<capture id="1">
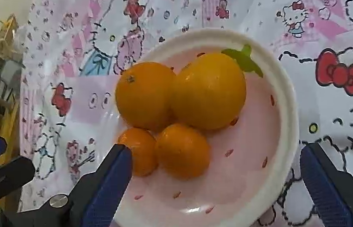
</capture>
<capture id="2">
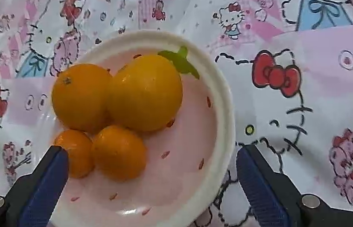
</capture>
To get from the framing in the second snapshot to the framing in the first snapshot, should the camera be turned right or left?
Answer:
Left
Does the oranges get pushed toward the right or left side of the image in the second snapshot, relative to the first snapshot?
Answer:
Left
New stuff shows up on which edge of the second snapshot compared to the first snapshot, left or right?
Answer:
Right
